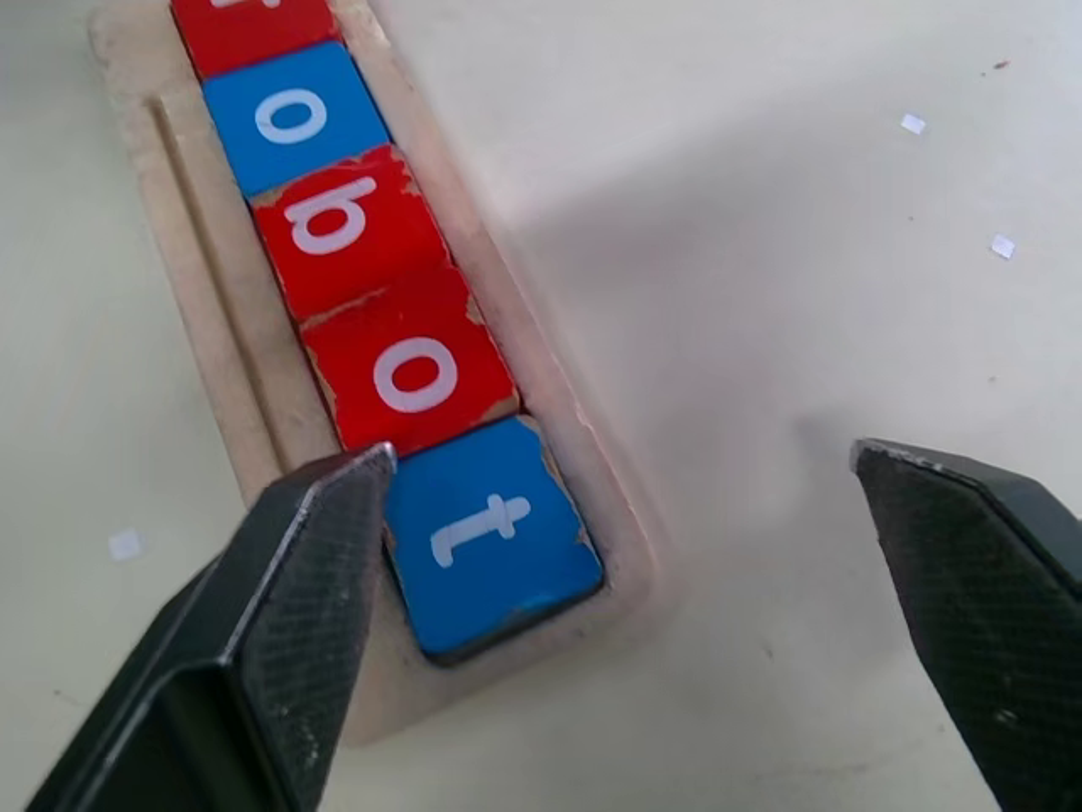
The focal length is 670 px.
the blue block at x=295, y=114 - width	3.0 cm
